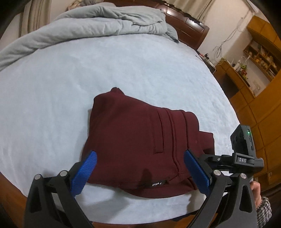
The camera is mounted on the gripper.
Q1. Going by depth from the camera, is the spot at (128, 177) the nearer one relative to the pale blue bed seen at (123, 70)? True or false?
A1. True.

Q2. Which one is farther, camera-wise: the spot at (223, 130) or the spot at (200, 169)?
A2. spot at (223, 130)

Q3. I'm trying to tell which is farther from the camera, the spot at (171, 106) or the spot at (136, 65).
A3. spot at (136, 65)

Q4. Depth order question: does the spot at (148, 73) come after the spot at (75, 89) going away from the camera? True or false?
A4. True.

